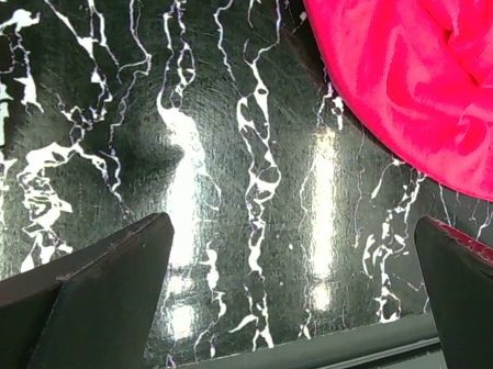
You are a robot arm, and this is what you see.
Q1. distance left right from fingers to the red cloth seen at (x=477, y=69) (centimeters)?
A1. 15.2 centimeters right.

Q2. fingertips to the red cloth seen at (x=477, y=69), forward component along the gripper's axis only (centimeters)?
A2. 22.1 centimeters.

